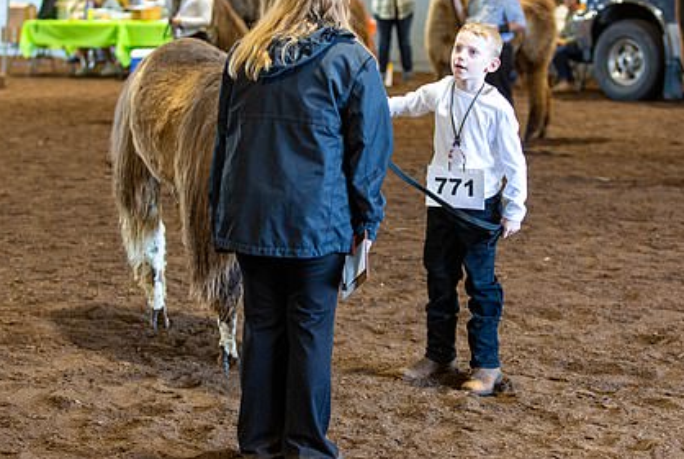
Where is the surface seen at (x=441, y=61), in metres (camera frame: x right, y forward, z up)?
(0.86, 12.03, 1.45)

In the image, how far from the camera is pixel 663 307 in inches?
266

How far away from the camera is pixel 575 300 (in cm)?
689

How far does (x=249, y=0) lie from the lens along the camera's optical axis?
15.2 meters

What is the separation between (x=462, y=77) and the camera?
16.8 feet

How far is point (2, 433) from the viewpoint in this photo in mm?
4738

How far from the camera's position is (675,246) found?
8.32 metres

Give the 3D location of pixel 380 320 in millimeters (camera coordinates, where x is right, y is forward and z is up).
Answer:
(178, 6493, -421)

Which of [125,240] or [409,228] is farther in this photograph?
[409,228]

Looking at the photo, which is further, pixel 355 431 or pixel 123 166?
pixel 123 166

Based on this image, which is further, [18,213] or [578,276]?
[18,213]

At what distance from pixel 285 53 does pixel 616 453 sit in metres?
1.73

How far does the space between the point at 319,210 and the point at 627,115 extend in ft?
38.7

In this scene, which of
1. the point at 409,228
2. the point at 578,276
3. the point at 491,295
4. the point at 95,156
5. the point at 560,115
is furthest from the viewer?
the point at 560,115

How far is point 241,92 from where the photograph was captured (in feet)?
14.2

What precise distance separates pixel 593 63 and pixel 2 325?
12557 mm

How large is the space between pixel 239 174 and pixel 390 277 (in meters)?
3.20

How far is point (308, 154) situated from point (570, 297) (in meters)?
3.05

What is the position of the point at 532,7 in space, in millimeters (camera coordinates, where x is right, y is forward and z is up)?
(1744, 12711, 2028)

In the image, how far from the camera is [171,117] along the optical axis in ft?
18.9

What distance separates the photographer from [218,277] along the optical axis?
17.2 ft

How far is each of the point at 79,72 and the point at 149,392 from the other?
54.1 feet

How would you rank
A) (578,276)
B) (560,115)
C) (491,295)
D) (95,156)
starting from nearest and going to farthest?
(491,295)
(578,276)
(95,156)
(560,115)
